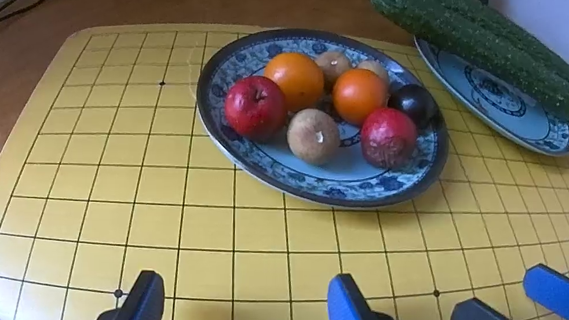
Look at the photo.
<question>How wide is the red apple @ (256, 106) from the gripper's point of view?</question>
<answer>~3 cm</answer>
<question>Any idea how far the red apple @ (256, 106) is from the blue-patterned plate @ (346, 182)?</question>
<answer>~6 cm</answer>
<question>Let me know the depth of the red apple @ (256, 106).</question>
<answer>~16 cm</answer>
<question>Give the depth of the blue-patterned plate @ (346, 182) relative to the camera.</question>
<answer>~17 cm</answer>
